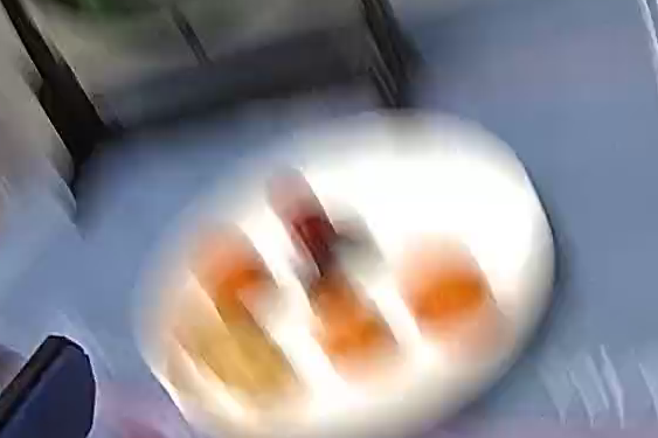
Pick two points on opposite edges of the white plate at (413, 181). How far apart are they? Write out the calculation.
Actual size ≈ 25.2 cm
Edge pixels: (163, 384), (538, 196)
Apparent size = sqrt((538 - 163)^2 + (384 - 196)^2) = 419 px
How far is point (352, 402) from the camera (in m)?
0.37
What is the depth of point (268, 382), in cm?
37.4
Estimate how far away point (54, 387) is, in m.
0.10
